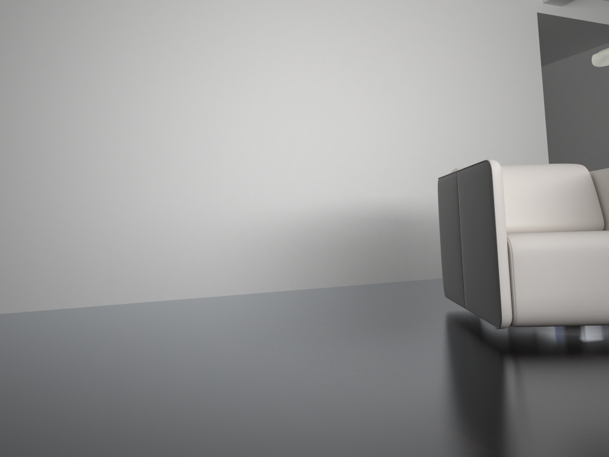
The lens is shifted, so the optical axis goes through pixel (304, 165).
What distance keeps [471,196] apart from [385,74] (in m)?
2.04

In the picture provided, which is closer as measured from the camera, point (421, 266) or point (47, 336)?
point (47, 336)

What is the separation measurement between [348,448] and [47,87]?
2.78 metres

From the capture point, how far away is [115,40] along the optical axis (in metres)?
3.25

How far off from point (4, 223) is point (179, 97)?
1234 millimetres

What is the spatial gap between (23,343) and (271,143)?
1933 millimetres

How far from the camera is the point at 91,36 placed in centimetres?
320

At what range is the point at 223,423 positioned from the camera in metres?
1.18

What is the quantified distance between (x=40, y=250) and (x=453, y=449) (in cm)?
264

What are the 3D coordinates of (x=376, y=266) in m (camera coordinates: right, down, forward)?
(0.52, 0.73, 3.77)

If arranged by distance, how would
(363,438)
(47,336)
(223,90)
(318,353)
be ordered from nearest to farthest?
(363,438) < (318,353) < (47,336) < (223,90)

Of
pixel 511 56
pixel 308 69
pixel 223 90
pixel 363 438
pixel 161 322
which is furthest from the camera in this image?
pixel 511 56

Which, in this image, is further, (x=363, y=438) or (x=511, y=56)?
(x=511, y=56)

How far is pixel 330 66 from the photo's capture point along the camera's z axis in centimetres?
382

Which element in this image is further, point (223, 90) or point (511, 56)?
point (511, 56)

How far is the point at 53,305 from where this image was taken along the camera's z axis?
2.96 metres

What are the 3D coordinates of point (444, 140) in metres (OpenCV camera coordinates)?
(1.11, -0.20, 4.13)

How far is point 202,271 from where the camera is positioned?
330cm

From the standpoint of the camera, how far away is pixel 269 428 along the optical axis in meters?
1.14

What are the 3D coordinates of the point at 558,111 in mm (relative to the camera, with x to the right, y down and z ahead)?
(2979, -635, 6150)

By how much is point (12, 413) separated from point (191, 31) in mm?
2627

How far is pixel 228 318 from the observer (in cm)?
251

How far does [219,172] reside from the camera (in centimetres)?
341
